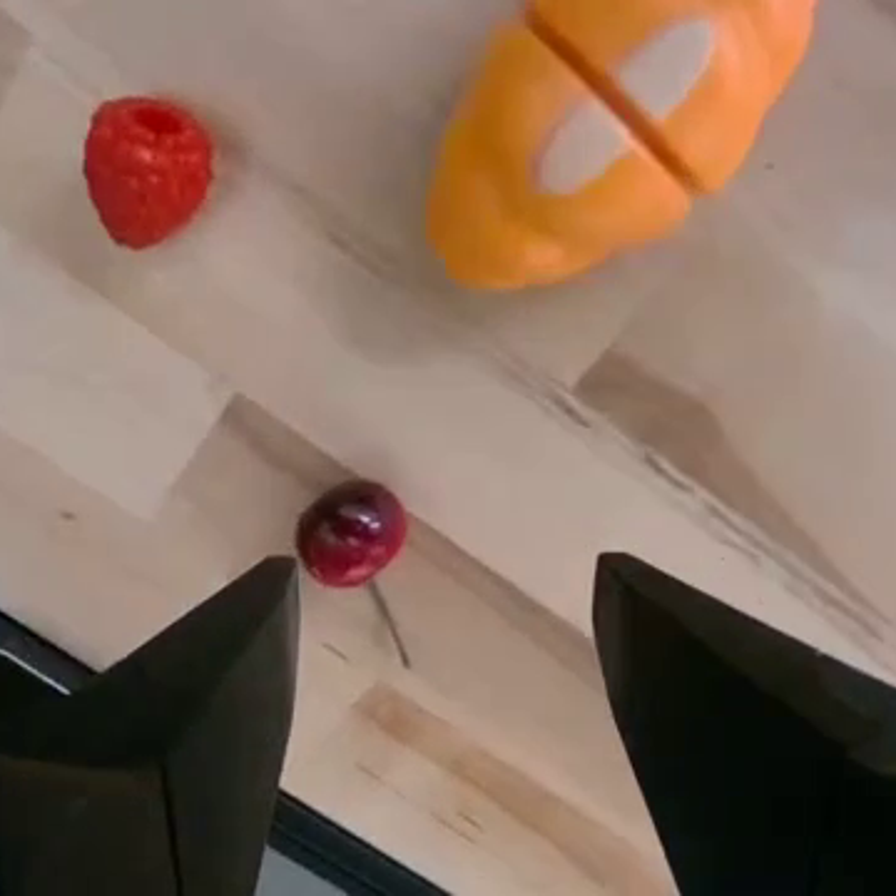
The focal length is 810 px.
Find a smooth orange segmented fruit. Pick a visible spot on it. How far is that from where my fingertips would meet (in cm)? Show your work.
Where the fingertips would meet: pixel (461, 589), depth ≈ 10.9 cm
Smooth orange segmented fruit: pixel (616, 125), depth ≈ 11.4 cm
Ahead = object depth - fingertip depth = 11.4 - 10.9 = 0.5 cm
Right of the fingertips ≈ 2.2 cm
Down from the fingertips ≈ -6.5 cm
Straight-line distance = sqrt(ahead^2 + right^2 + down^2) = sqrt(0.5^2 + 2.2^2 + (-6.5)^2) = 6.9 cm
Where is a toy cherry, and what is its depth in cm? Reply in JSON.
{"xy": [352, 531], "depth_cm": 16.6}
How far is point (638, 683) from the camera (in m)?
0.091
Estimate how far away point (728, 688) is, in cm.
7.2
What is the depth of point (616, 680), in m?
0.097
